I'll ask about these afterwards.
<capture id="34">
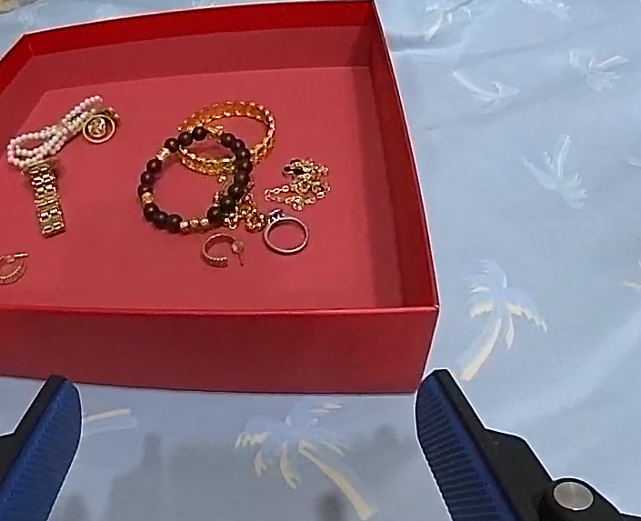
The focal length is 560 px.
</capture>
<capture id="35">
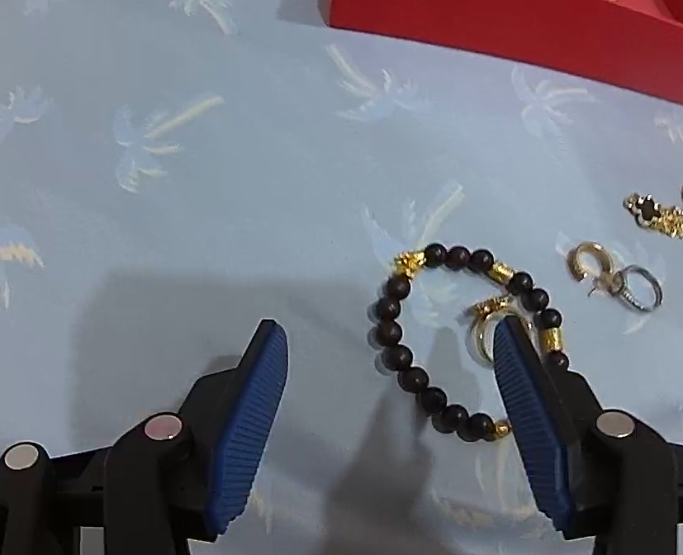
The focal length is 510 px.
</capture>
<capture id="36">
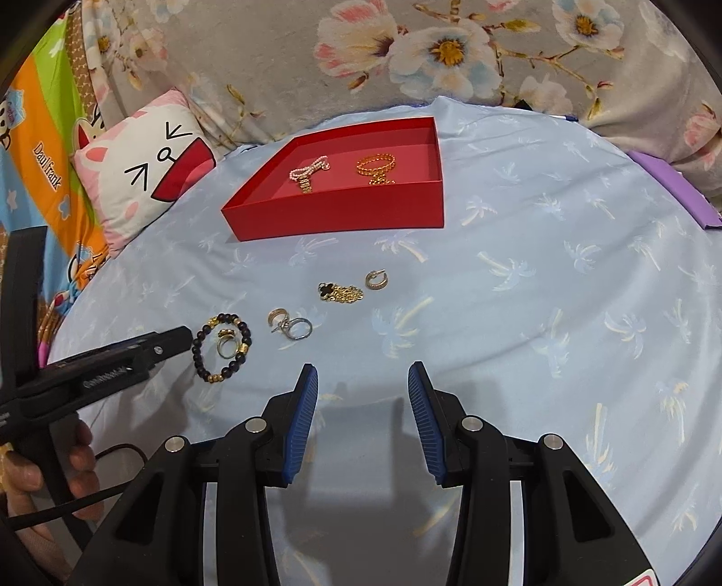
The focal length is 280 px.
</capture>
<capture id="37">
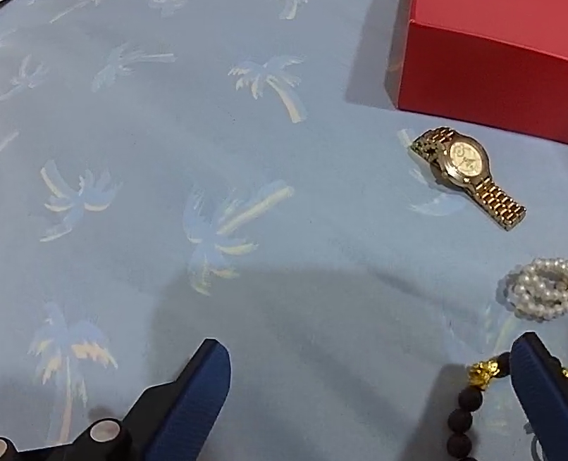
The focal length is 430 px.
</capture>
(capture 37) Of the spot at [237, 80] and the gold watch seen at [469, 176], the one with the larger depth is the spot at [237, 80].
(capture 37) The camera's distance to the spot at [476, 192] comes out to 6.3 inches.
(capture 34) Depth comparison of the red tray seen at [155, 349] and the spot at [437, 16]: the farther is the spot at [437, 16].
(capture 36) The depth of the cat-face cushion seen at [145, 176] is 17.0 inches.
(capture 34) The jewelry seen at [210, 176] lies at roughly 11.3 inches from the camera.
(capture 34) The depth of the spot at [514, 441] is 3.7 inches.
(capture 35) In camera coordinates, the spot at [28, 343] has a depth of 5.5 inches.
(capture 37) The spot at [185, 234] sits 6.5 inches from the camera.
